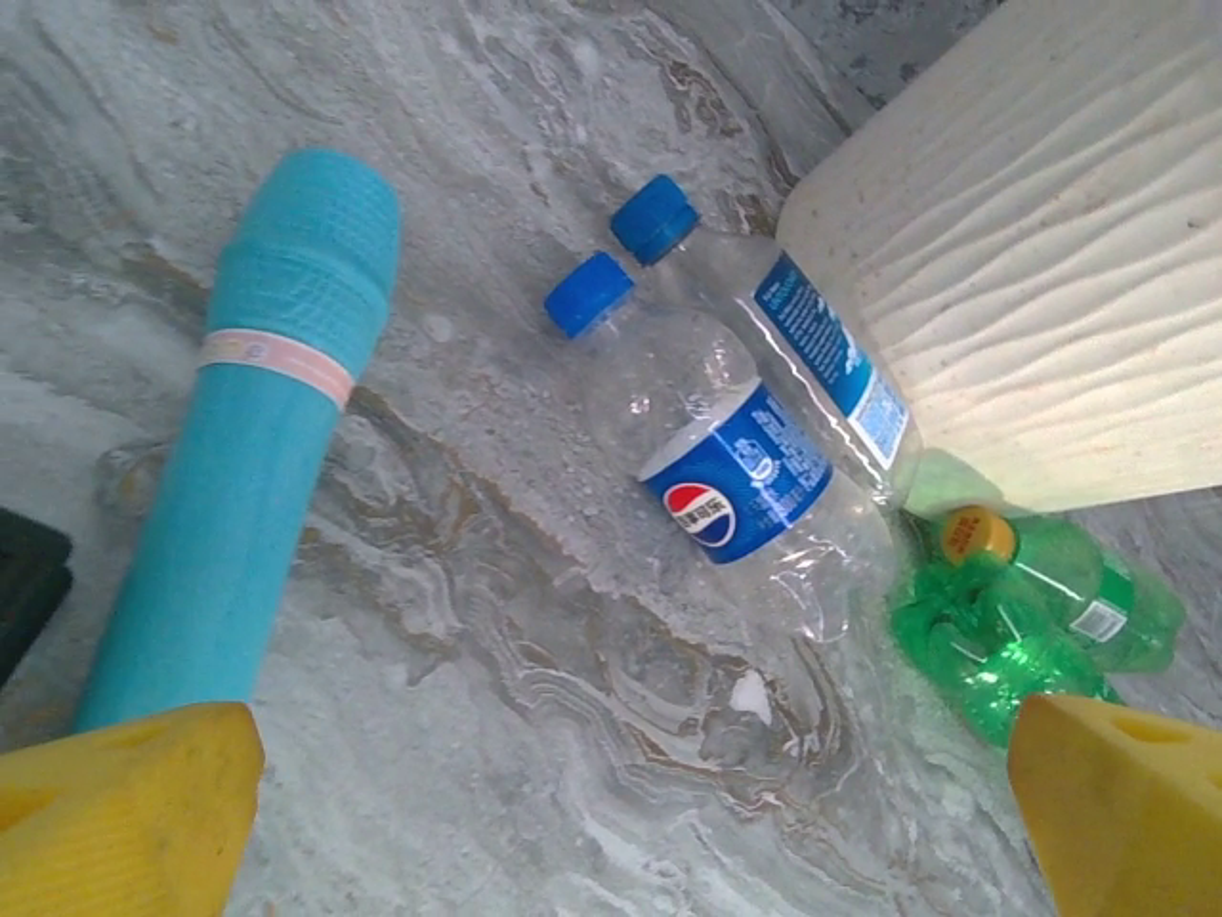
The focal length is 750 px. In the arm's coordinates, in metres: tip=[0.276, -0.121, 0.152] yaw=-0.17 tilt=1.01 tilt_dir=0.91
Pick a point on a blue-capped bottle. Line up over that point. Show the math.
Blue-capped bottle: pixel (680, 409)
Spot straight below the gripper: (314, 757)
Gap right in the picture ≈ 0.085 m
Gap up in the picture ≈ 0.106 m
Picture right, in the arm's axes = (cos(yaw), sin(yaw)) = (cos(-0.17), sin(-0.17)) = (0.986, -0.169)
Picture up, in the arm's axes = (-sin(yaw), cos(yaw)) = (0.169, 0.986)
Move = gap right × picture right + gap up × picture up = 0.085 × (0.986, -0.169) + 0.106 × (0.169, 0.986) = (0.102, 0.090) m
Goal = tip + move = (0.276, -0.121) + (0.102, 0.090) = (0.378, -0.031) m
Distance to move = √(0.102² + 0.090²) = 0.136 m
Already lined up (within 0.02 m)? 0.136 ≥ 0.02, so no
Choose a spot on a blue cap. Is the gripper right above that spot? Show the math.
Blue cap: pixel (655, 220)
Spot straight below the gripper: (314, 757)
Gap right in the picture ≈ 0.082 m
Gap up in the picture ≈ 0.186 m
Picture right, in the arm's axes = (cos(yaw), sin(yaw)) = (cos(-0.17), sin(-0.17)) = (0.986, -0.169)
Picture up, in the arm's axes = (-sin(yaw), cos(yaw)) = (0.169, 0.986)
Move = gap right × picture right + gap up × picture up = 0.082 × (0.986, -0.169) + 0.186 × (0.169, 0.986) = (0.112, 0.170) m
Goal = tip + move = (0.276, -0.121) + (0.112, 0.170) = (0.388, 0.049) m
Distance to move = √(0.112² + 0.170²) = 0.204 m
Lined up (within 0.02 m)? 0.204 ≥ 0.02, so no
